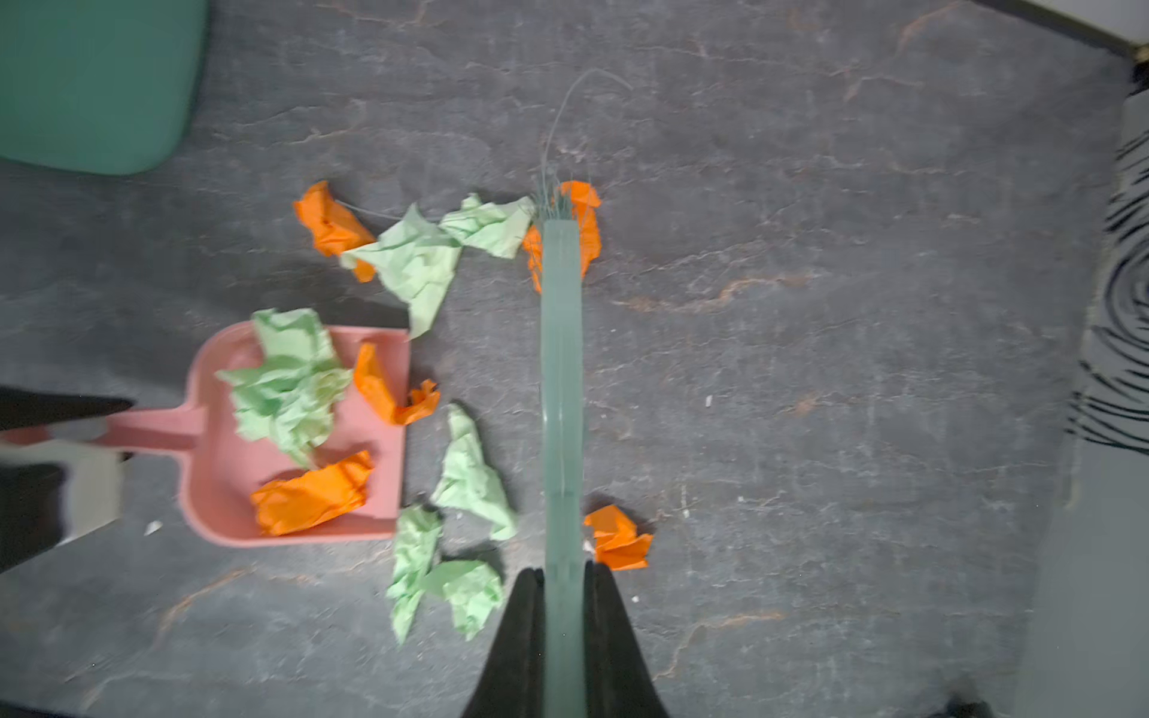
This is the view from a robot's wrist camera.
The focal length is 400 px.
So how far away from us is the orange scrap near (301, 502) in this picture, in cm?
About 28.2 cm.

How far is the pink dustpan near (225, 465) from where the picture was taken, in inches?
Around 11.1 in.

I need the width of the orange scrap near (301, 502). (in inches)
Something like 1.4 in.

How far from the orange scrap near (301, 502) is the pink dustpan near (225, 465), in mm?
It's about 59 mm.

